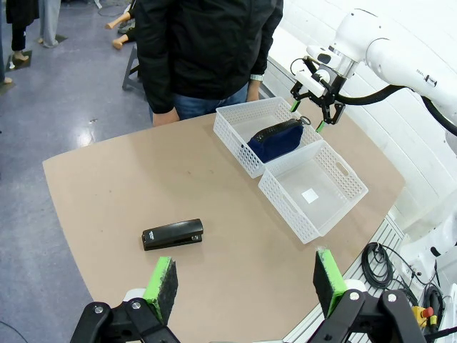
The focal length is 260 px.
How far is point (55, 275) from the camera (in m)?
1.025
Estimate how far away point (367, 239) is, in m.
0.705
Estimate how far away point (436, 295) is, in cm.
75.8
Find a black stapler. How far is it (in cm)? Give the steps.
Pixel: (184, 232)
Edge pixels: (142, 240), (203, 229)
Size in the image = sqrt((203 - 142)^2 + (240 - 229)^2) = 62 px
Physical size ≈ 11.7 cm
Depth = focal length * physical size / size in the image = 260 * 11.7 / 62 = 49.1 cm
